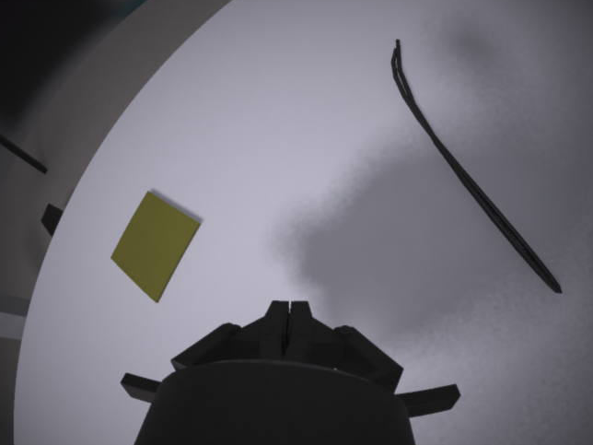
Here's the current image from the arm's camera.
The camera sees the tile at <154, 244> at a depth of 16.7 centimetres.
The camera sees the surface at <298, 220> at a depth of 15.5 centimetres.
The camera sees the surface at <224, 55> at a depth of 23.0 centimetres.
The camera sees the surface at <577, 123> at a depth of 13.4 centimetres.
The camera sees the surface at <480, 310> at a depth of 11.7 centimetres.
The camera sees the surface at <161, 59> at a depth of 189.4 centimetres.
